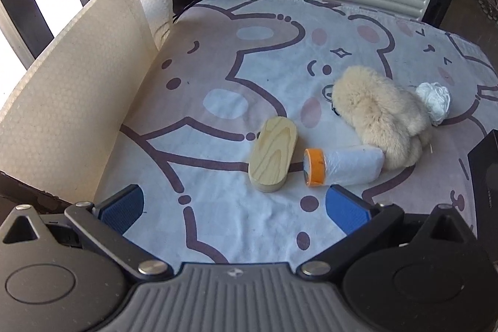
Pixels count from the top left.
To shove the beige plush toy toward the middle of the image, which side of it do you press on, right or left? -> right
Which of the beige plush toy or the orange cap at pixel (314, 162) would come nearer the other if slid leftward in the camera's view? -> the beige plush toy
